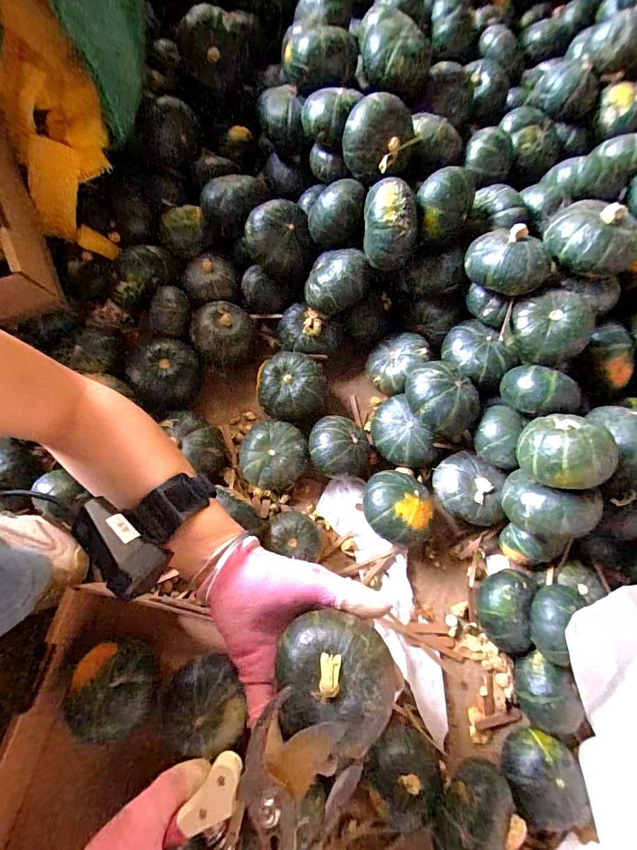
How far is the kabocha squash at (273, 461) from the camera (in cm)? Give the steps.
Edges: (274, 420), (274, 493)
Actual size ~ 9.4 cm
Size in the image = 493 - 420 = 73 px
Focal length ~ 390 px
Depth = focal length * actual size / size in the image = 390 * 9.4 / 73 = 50.2 cm
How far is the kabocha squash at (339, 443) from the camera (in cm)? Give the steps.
Edges: (308, 446), (370, 446)
Actual size ~ 8.1 cm
Size in the image = 370 - 308 = 62 px
Depth = focal length * actual size / size in the image = 390 * 8.1 / 62 = 51.0 cm
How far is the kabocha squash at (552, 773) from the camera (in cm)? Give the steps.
Edges: (523, 726), (566, 833)
Actual size ~ 12.0 cm
Size in the image = sqrt((566 - 523)**2 + (833 - 726)**2) = 115 px
Depth = focal length * actual size / size in the image = 390 * 12.0 / 115 = 40.7 cm
